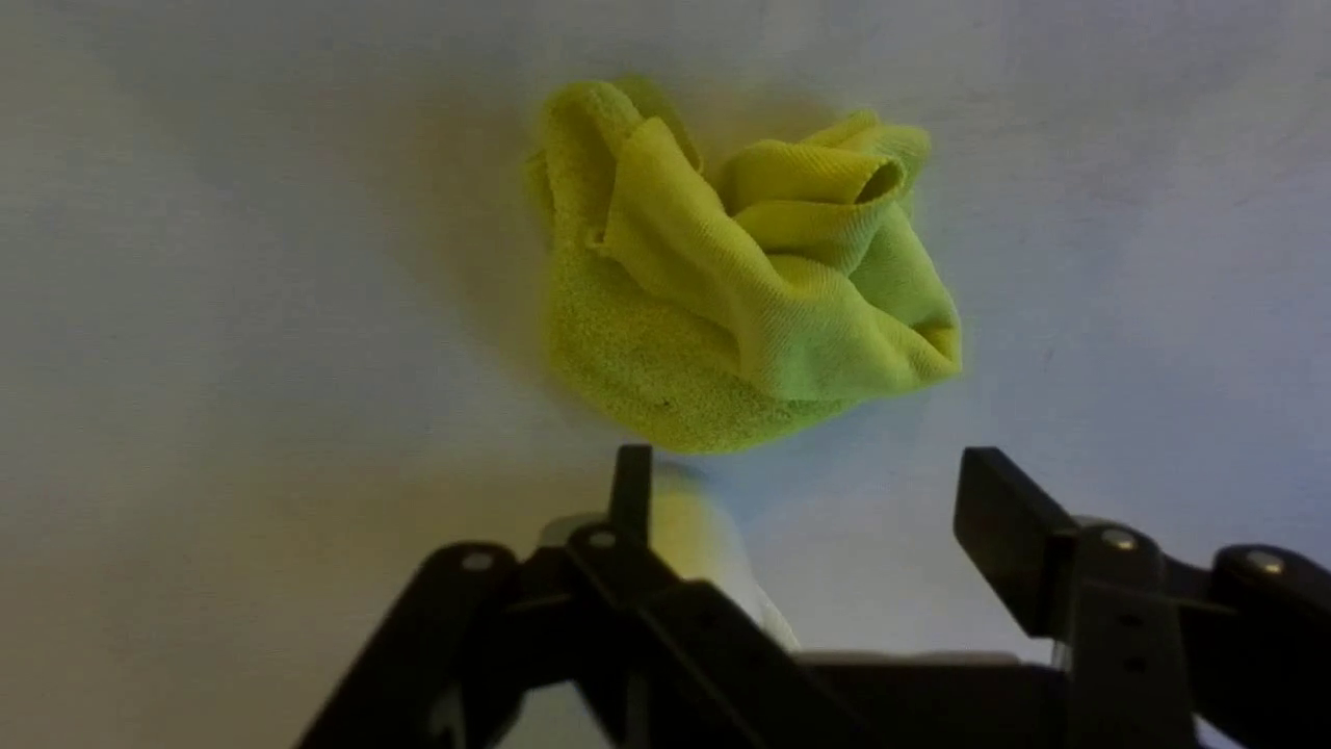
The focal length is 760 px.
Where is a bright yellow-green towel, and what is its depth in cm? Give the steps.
Position in the image: (751, 310)
Edges: (550, 278), (918, 239)
Span in pixels = √((918 − 550)² + (278 − 239)²) = 370 px
True span ≈ 14.3 cm
Distance = focal length × true span ÷ span in pixels = 760 × 14.3 ÷ 370 = 29.4 cm
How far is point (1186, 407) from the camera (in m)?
0.36
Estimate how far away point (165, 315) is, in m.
0.37
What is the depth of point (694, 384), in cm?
32.0
